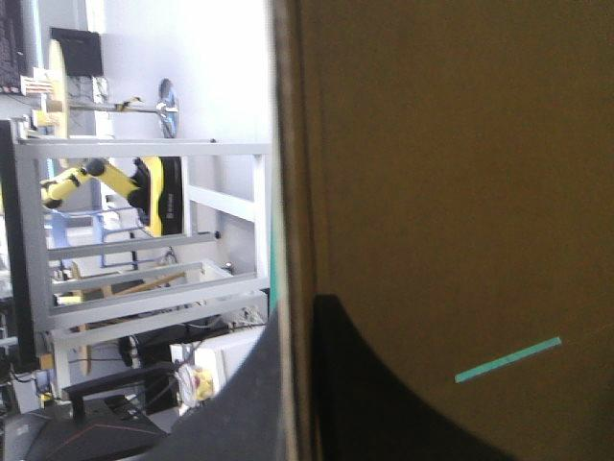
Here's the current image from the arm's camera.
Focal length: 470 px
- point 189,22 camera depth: 311 centimetres
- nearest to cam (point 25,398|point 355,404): point 355,404
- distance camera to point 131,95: 420 centimetres
